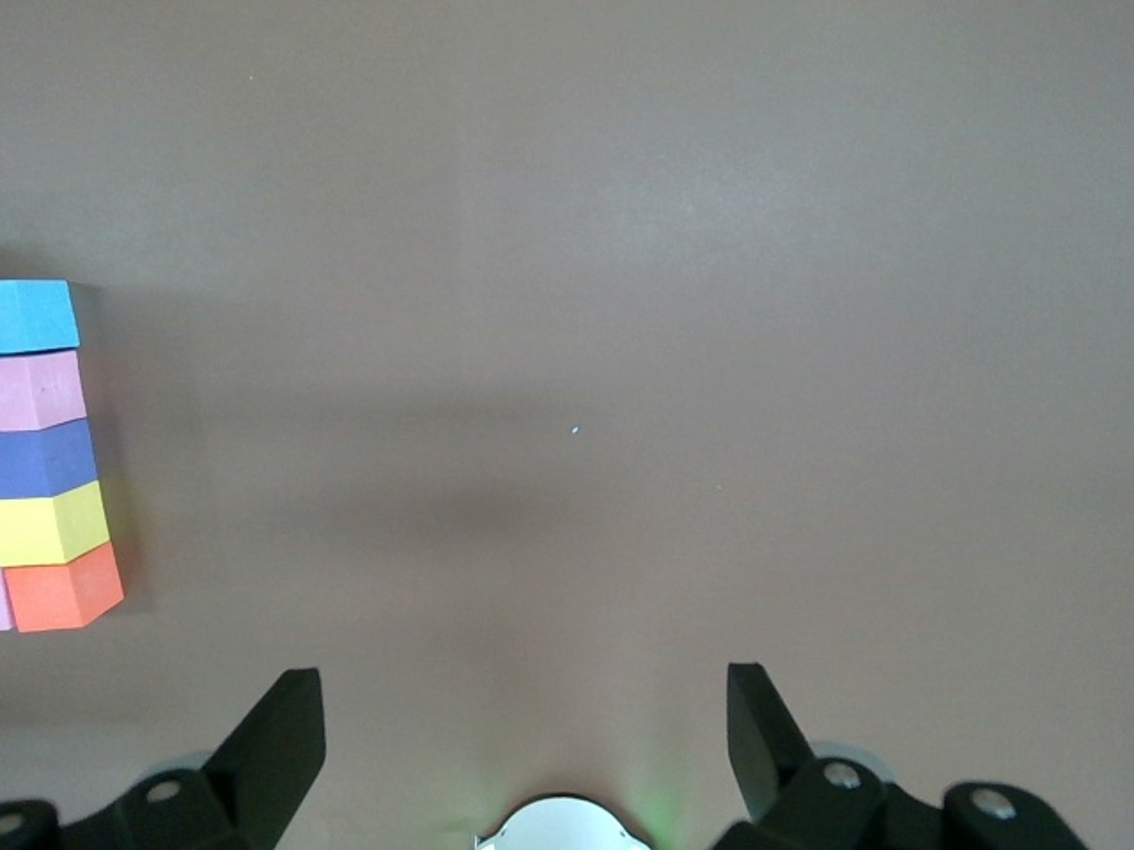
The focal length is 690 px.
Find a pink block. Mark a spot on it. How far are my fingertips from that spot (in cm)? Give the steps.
Where the fingertips would meet: at (526, 677), depth ≈ 16.4 cm
Pink block: at (41, 388), depth ≈ 58.9 cm
Ahead = object depth - fingertip depth = 58.9 - 16.4 = 42.5 cm
Right of the fingertips ≈ -44.9 cm
Down from the fingertips ≈ -9.4 cm
Distance = sqrt(ahead^2 + right^2 + down^2) = sqrt(42.5^2 + (-44.9)^2 + (-9.4)^2) = 62.5 cm
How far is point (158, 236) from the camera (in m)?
0.608
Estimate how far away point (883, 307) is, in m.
0.607
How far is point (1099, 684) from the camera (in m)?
0.678
